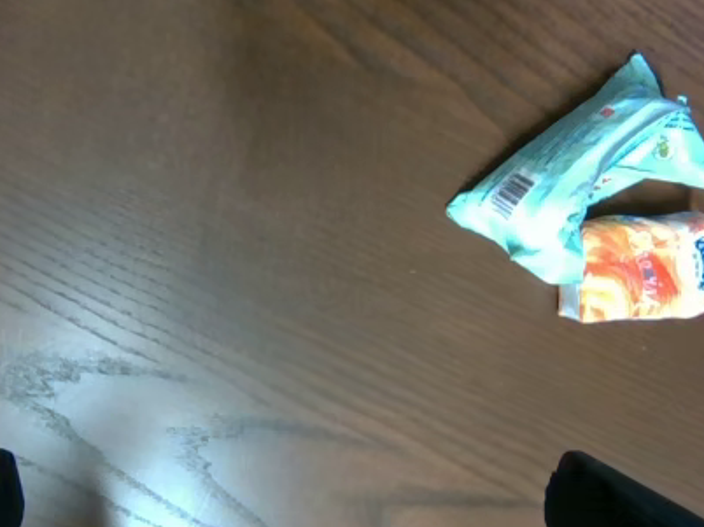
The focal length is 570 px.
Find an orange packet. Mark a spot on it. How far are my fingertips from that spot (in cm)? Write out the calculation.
Where the fingertips would meet: pixel (277, 482), depth ≈ 9.5 cm
Orange packet: pixel (641, 267), depth ≈ 29.0 cm
Ahead = object depth − fingertip depth = 29.0 − 9.5 = 19.5 cm
Right of the fingertips ≈ 18.5 cm
Down from the fingertips ≈ -4.1 cm
Straight-line distance = √(ahead² + right² + down²) = √(19.5² + 18.5² + (-4.1)²) = 27.2 cm
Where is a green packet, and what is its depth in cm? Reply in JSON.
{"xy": [587, 163], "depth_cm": 26.6}
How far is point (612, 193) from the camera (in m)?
0.284
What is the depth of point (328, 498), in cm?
32.4
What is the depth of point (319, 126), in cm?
28.7
